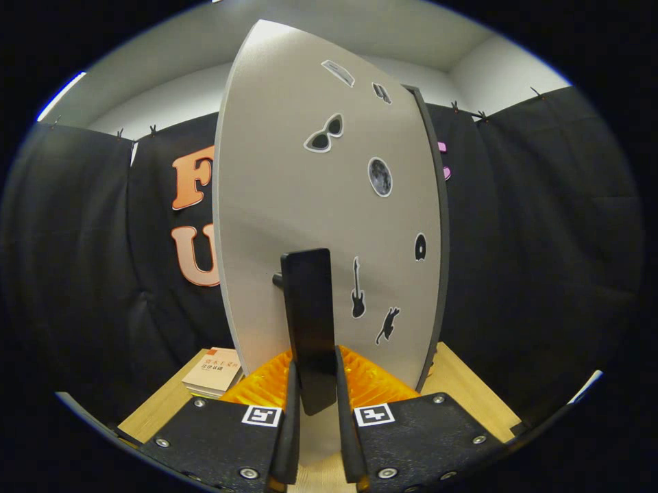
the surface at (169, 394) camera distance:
42 cm.
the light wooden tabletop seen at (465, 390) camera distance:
38 cm.
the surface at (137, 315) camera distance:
75 cm.
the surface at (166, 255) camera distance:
82 cm.
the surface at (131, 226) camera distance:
81 cm.
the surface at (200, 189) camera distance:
81 cm.
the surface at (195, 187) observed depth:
81 cm.
